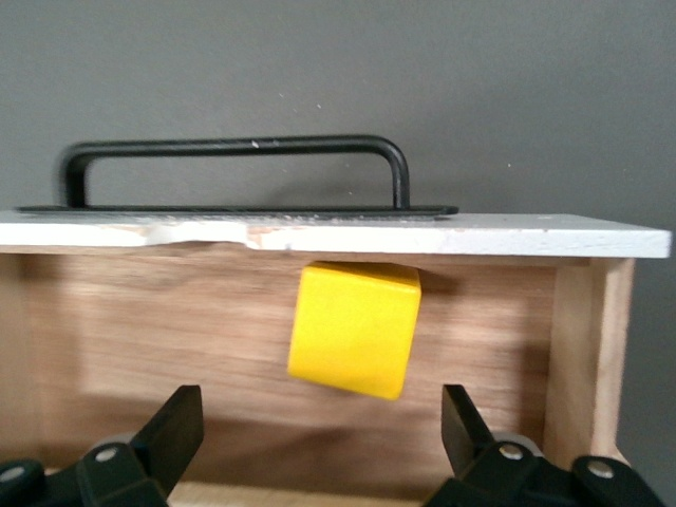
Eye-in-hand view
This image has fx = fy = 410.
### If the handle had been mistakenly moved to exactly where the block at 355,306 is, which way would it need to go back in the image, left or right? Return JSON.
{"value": "left"}

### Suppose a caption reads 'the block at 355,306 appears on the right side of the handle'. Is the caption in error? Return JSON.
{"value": "no"}

